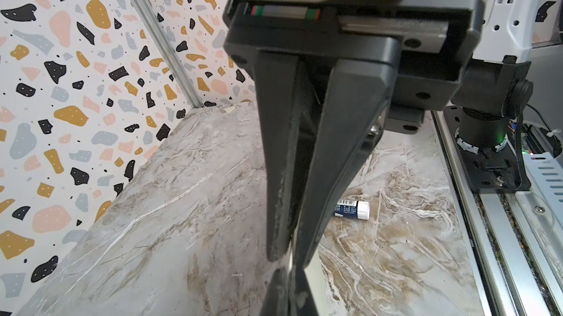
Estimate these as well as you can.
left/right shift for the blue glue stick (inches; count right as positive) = +4
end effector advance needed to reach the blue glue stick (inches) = 9
